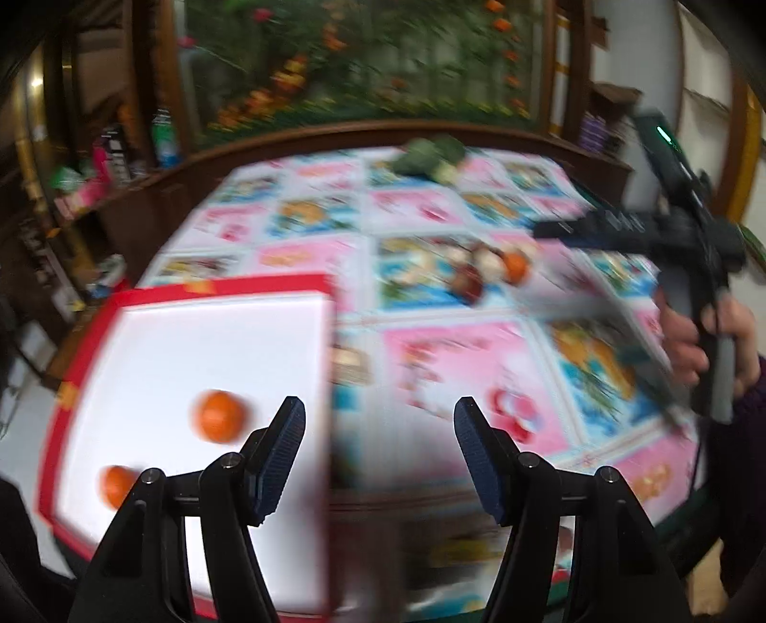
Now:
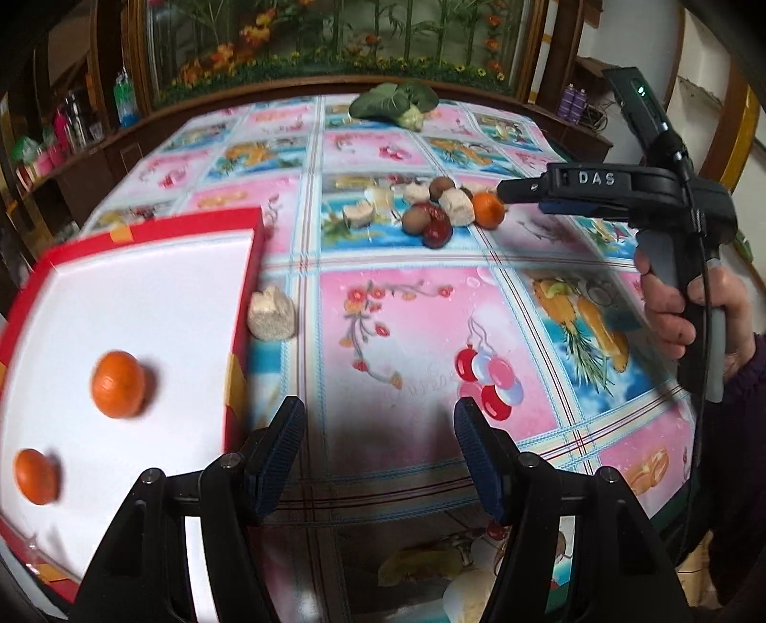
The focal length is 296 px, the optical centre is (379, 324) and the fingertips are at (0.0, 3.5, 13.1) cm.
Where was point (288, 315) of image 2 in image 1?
[363, 366]
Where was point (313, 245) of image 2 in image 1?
[372, 305]
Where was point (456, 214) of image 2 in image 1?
[489, 274]
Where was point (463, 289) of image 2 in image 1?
[496, 340]
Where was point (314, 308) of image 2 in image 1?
[379, 360]
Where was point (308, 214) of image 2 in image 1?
[364, 276]
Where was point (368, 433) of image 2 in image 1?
[423, 453]
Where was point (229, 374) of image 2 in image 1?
[315, 410]
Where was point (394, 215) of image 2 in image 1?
[438, 277]
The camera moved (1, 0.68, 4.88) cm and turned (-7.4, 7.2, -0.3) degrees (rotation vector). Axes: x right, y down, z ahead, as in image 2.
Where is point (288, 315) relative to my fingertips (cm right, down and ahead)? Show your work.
Same point in image 1: (363, 366)
Lens distortion: too large to triangulate
Estimated depth ≈ 14.4 cm
Right of the camera ≈ -4.6 cm
Down from the camera ≈ -0.5 cm
Offset = (right, down, depth) - fingertips = (-4.6, -0.5, 14.4) - (0.0, 3.5, 13.1) = (-4.6, -4.0, 1.3) cm
Would closing now pinch that exact spot? no
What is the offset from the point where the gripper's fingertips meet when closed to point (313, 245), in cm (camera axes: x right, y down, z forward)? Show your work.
Same point in image 1: (372, 305)
Lens distortion: too large to triangulate
Estimated depth ≈ 20.4 cm
Right of the camera ≈ -4.8 cm
Down from the camera ≈ -5.7 cm
Offset = (right, down, depth) - fingertips = (-4.8, -5.7, 20.4) - (0.0, 3.5, 13.1) = (-4.8, -9.2, 7.3) cm
Would closing now pinch that exact spot? no
